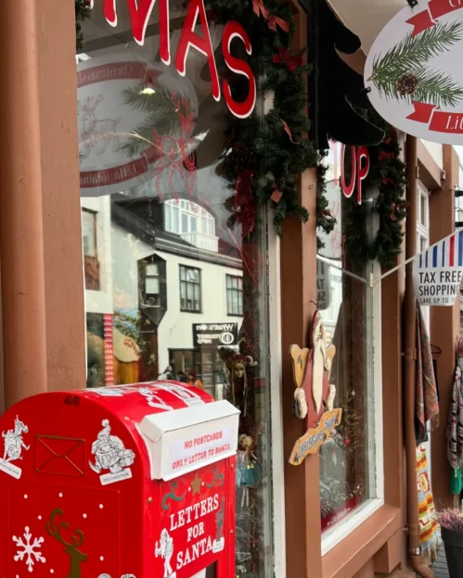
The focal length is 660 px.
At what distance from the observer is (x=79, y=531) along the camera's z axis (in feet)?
4.36

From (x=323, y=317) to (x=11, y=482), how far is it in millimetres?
3052

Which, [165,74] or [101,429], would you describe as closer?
[101,429]

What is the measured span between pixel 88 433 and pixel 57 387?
1.18 feet

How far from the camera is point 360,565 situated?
403 cm

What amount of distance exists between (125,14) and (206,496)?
181 cm

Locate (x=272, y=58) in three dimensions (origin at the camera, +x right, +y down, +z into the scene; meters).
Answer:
(0.20, -1.11, 3.29)

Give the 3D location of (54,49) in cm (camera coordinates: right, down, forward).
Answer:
(-44, -59, 170)

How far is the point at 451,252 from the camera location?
16.7 feet

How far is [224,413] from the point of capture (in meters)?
1.61

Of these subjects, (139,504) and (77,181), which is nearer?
(139,504)

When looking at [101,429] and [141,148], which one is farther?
[141,148]

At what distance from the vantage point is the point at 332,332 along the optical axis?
447 centimetres

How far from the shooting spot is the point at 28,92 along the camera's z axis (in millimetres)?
1524

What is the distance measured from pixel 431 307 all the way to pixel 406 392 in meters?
2.29

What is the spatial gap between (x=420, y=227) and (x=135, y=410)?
6218 mm

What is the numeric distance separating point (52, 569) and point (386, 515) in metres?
3.98

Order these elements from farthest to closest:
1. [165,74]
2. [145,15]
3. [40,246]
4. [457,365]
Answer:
[457,365]
[165,74]
[145,15]
[40,246]

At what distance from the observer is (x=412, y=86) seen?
112 inches

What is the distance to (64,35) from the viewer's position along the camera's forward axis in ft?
5.70

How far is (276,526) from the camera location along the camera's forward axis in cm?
333

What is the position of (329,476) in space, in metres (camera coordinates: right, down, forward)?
(0.66, 1.26, 4.35)

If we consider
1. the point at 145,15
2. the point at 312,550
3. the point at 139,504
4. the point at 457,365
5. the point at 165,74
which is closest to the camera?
the point at 139,504
